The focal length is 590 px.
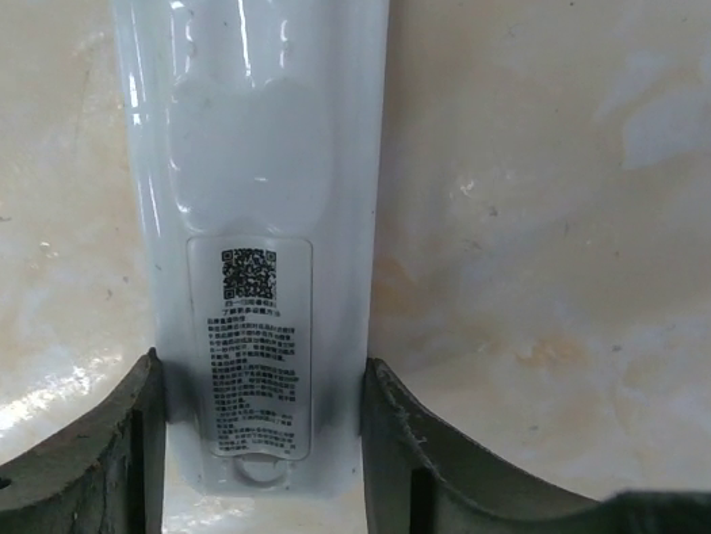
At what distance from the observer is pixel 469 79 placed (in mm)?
121

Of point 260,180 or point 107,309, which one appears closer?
point 260,180

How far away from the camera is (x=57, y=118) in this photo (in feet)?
0.40

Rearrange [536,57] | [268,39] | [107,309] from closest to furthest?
[268,39] → [536,57] → [107,309]

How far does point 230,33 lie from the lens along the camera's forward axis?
0.321 feet

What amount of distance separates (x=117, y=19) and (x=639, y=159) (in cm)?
10.6

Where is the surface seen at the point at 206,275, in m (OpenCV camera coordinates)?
(-0.030, 0.002, 0.115)

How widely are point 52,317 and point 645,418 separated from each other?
0.512ft

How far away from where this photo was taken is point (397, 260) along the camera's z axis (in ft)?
0.45

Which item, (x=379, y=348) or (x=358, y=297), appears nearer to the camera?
(x=358, y=297)

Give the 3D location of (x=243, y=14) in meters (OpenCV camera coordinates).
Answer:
(-0.019, -0.042, 0.097)

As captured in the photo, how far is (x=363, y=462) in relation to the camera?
0.435 ft

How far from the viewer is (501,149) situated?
0.416ft

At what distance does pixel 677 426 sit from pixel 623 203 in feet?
0.21

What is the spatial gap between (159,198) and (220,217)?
0.040ft

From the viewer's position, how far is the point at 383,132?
125mm

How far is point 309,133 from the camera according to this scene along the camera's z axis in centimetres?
10.6
